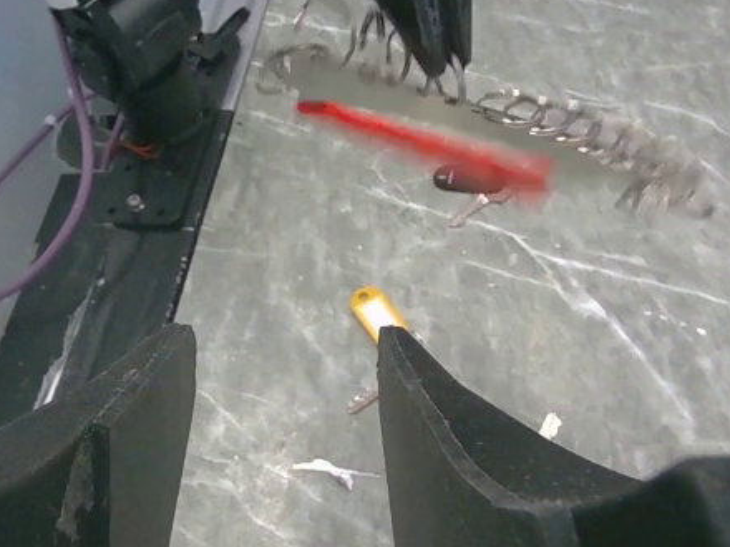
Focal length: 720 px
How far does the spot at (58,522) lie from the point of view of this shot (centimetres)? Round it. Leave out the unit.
7
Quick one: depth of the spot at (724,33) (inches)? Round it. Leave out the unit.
21
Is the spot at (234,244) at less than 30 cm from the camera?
No
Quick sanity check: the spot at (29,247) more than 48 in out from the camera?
No
